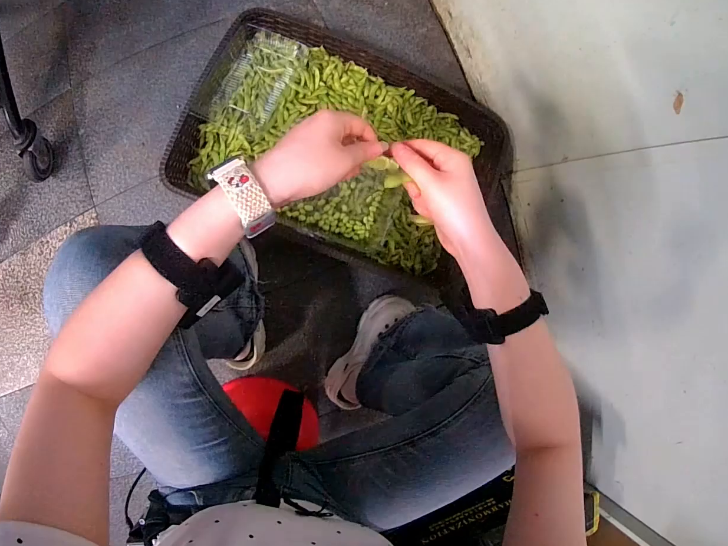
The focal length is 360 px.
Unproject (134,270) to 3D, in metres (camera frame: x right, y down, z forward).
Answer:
(-0.148, -0.001, 0.202)

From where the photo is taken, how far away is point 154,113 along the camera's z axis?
24.24 inches

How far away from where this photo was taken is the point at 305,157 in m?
0.24

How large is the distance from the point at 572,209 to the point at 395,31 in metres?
0.57

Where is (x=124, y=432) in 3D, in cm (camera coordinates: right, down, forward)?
(-25.3, 17.4, 29.7)

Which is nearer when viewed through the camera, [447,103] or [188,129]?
[188,129]

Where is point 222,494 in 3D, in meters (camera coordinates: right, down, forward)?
(-0.169, 0.273, 0.359)

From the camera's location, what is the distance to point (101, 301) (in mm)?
193

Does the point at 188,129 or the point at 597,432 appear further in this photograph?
the point at 597,432

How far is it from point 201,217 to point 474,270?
0.22 meters

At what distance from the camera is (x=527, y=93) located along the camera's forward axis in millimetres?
627

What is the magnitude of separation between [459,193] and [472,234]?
36 mm

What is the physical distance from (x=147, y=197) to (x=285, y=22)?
1.471ft

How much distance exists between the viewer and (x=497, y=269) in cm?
28.1

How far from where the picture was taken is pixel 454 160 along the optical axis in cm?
29.6

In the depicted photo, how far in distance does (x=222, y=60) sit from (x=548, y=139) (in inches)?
26.01

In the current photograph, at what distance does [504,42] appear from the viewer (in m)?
0.61

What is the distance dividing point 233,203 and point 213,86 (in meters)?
0.51

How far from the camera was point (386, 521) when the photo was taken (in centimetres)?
41.4

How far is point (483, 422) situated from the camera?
0.36 m

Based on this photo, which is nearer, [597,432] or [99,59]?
[99,59]
